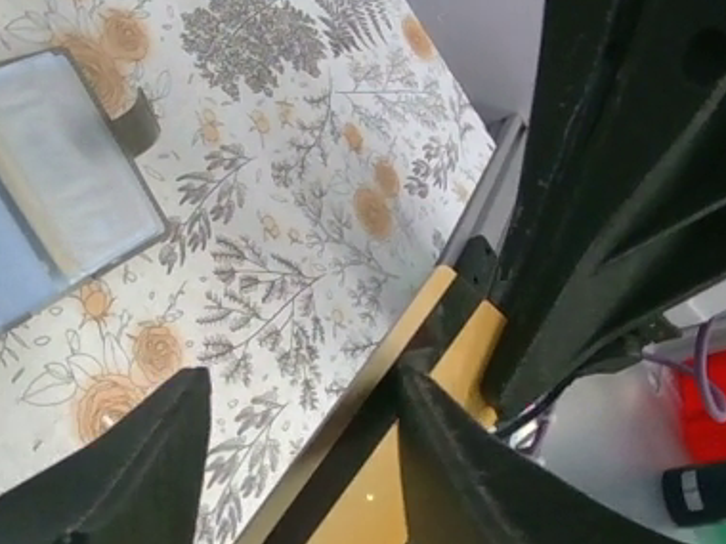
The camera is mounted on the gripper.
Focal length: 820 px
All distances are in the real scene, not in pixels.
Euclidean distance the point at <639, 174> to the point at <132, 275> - 0.279 m
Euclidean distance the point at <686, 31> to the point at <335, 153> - 0.415 m
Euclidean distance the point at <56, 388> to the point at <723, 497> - 0.638 m
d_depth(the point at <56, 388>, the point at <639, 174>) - 0.179 m
